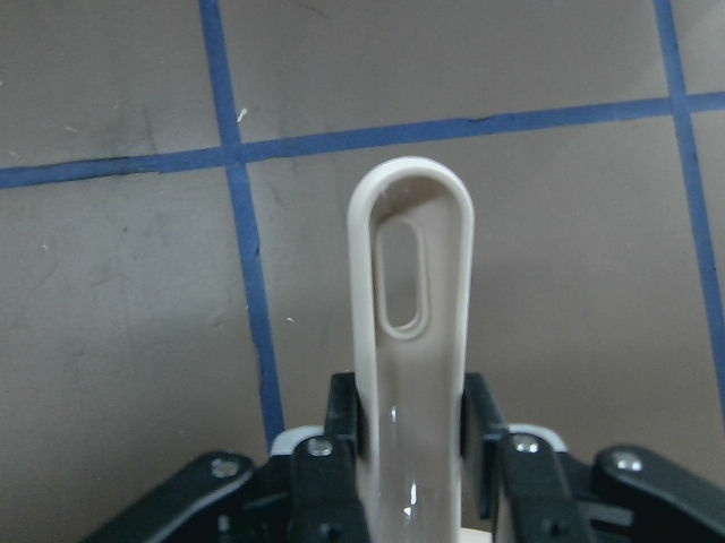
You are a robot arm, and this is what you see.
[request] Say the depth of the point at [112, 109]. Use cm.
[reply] 26.2 cm
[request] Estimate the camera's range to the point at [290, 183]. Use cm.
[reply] 26.7 cm
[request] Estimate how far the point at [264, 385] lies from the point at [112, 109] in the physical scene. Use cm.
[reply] 15.6 cm
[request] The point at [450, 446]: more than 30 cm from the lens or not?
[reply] No
